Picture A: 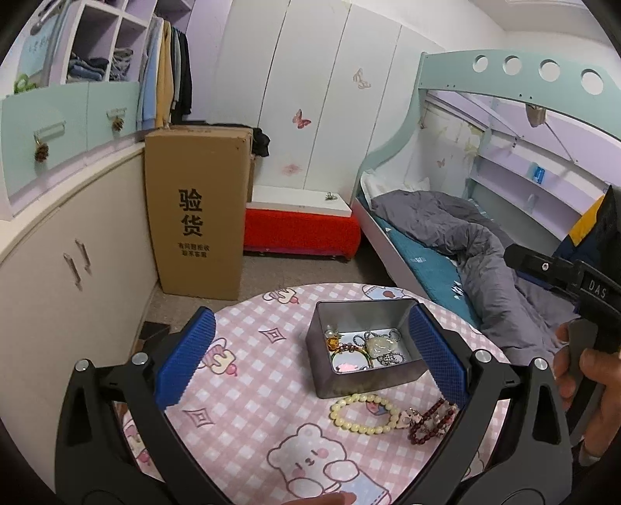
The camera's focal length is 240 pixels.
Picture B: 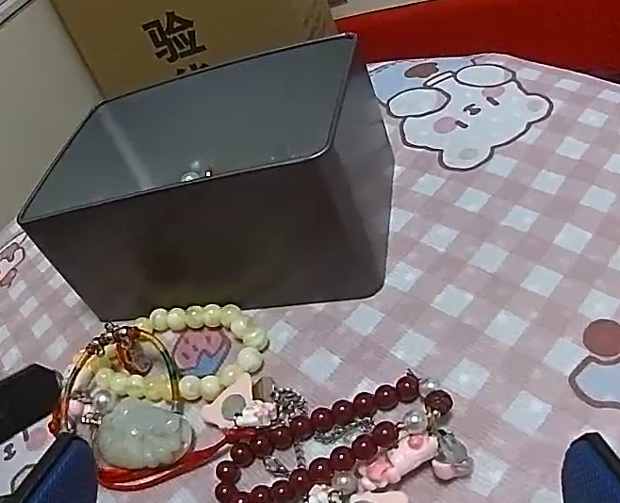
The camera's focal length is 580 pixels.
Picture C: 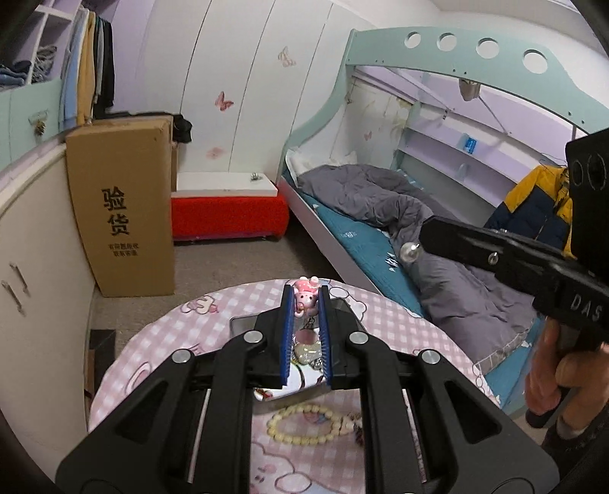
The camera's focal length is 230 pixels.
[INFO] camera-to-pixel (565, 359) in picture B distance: 18 centimetres.
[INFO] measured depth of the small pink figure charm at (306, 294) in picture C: 13 centimetres.
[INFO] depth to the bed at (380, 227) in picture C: 130 centimetres.
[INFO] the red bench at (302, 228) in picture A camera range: 146 centimetres.
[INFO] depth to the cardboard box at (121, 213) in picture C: 72 centimetres.
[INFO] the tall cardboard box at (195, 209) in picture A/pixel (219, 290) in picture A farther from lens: Pixel (219, 290) in picture A.
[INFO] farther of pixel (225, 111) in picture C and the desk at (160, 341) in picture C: Pixel (225, 111) in picture C.
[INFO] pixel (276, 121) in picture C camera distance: 149 centimetres.
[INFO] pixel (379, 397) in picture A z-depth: 23 centimetres.
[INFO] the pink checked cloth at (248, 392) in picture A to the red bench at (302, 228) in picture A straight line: 127 centimetres.
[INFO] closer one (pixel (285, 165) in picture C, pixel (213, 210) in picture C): Pixel (213, 210) in picture C.
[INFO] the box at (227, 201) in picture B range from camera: 20 centimetres.
